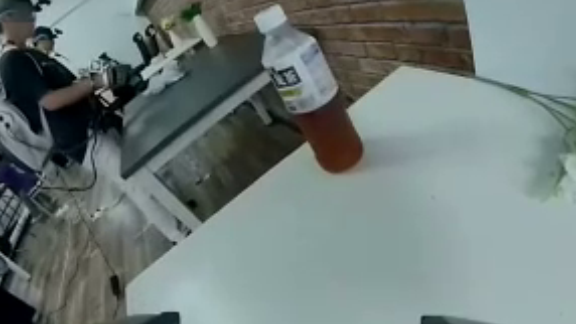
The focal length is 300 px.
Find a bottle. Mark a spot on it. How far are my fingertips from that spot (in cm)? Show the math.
Where the fingertips would meet: at (282, 316), depth: about 10.7 cm
Bottle: at (295, 63), depth: about 29.0 cm
Forward = object depth - fingertip depth = 29.0 - 10.7 = 18.3 cm
Right of the fingertips: about 0.1 cm
Down from the fingertips: about -16.2 cm
Distance = sqrt(forward^2 + right^2 + down^2) = sqrt(18.3^2 + 0.1^2 + (-16.2)^2) = 24.4 cm
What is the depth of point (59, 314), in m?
1.58
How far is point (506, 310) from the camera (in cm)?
20.4
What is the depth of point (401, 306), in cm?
24.7
